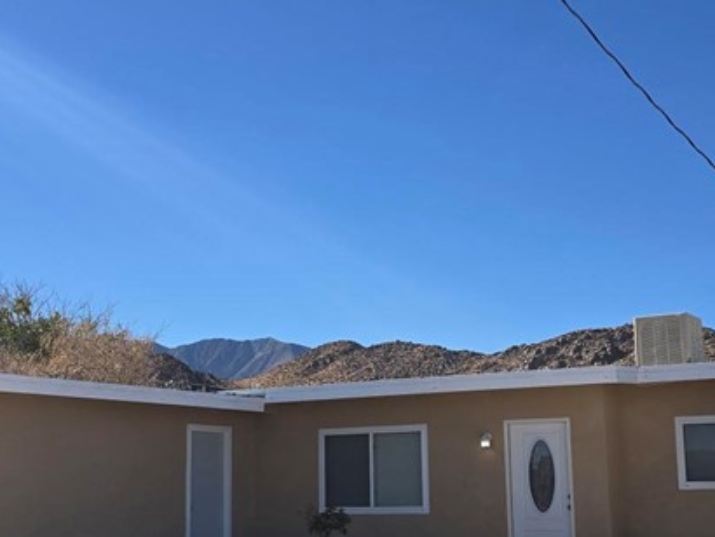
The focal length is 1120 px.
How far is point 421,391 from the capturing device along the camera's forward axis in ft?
46.7

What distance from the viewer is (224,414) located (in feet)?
50.1

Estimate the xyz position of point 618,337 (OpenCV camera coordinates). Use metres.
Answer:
(9.50, 2.55, 40.74)

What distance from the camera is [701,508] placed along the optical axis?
1286 cm

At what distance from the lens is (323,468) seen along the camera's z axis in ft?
49.6

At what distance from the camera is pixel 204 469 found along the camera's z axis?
1521 cm

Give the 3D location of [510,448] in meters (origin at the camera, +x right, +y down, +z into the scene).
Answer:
(1.89, 2.24, 13.78)

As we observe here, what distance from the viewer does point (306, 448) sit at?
1530cm

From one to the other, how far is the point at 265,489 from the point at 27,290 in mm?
17614

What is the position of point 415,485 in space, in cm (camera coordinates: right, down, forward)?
(76, 282, 1439)

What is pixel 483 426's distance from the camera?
13.9 meters

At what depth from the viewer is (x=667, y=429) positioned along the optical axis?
13195 millimetres

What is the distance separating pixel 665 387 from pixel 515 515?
7.86 ft

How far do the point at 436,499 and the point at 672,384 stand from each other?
10.7ft

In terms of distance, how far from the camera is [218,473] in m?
15.5
